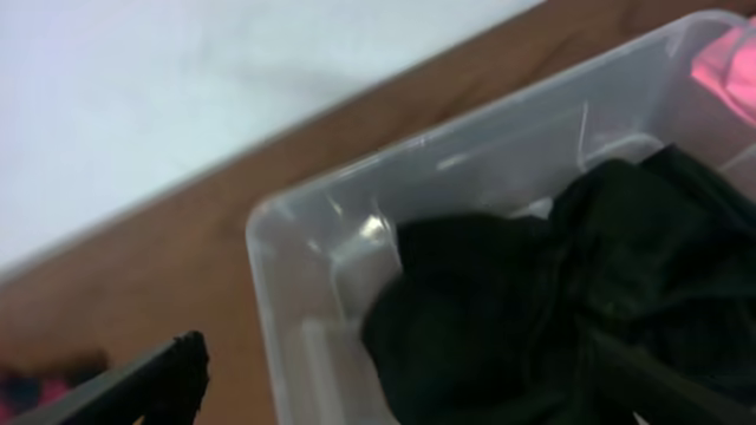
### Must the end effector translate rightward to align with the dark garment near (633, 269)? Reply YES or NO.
YES.

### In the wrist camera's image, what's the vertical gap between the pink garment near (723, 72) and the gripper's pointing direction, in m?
Up: 0.043 metres.

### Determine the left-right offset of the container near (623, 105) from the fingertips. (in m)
Right: 0.212 metres.

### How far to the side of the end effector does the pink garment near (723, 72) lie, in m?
Right: 0.249 metres.

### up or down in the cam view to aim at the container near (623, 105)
Up.

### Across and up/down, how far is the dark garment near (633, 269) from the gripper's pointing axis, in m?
Right: 0.188 metres, then down: 0.090 metres.

